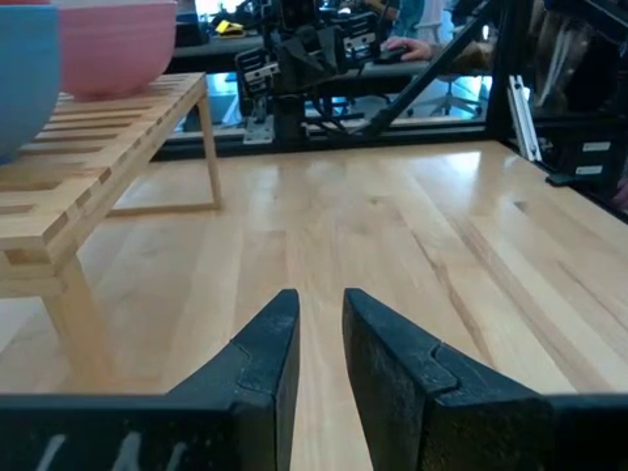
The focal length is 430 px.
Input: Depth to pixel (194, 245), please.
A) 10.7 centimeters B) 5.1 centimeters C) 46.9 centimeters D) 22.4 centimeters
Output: C
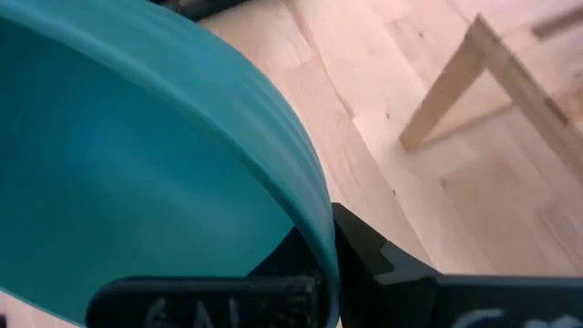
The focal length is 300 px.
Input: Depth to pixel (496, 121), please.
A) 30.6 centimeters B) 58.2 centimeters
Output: A
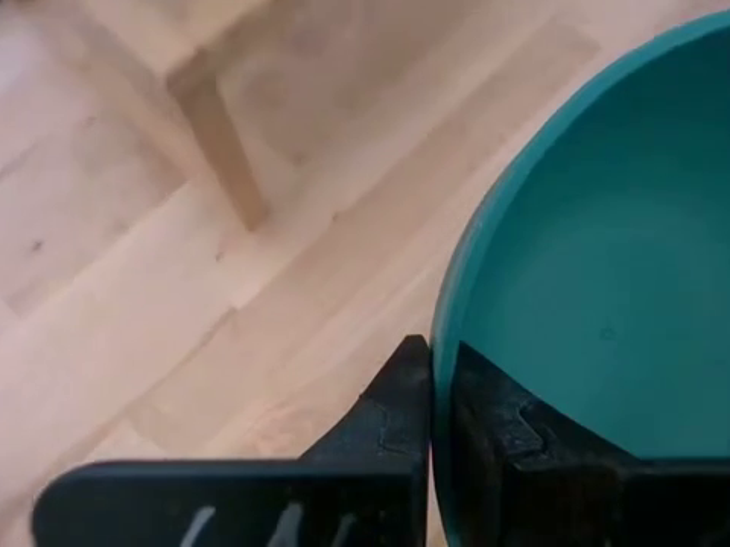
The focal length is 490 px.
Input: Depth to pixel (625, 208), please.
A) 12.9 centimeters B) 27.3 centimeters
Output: A
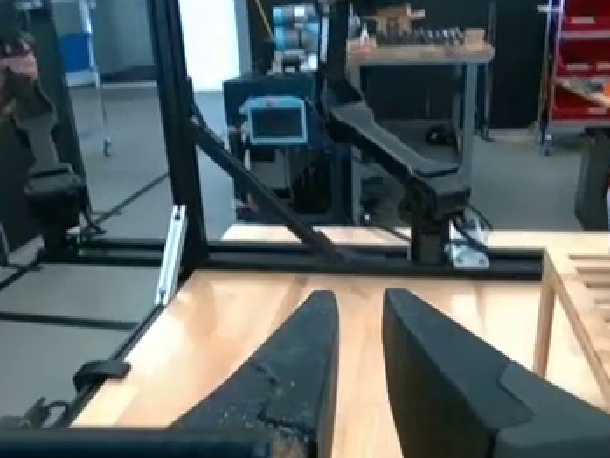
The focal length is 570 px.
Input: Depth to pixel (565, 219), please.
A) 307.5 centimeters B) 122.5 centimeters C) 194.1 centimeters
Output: A
